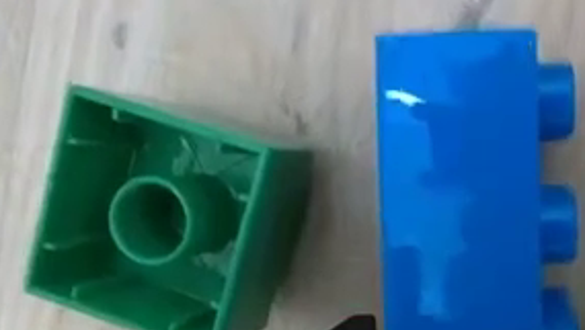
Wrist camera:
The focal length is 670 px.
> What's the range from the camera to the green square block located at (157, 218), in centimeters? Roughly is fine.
It's roughly 11cm from the lens.
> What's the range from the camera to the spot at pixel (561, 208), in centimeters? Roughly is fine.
It's roughly 8cm from the lens.
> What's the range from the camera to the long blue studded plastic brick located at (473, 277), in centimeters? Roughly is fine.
It's roughly 8cm from the lens.
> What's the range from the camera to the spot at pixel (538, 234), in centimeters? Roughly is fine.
It's roughly 8cm from the lens.
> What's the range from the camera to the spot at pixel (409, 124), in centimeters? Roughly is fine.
It's roughly 8cm from the lens.
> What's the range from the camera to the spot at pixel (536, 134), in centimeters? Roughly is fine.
It's roughly 8cm from the lens.
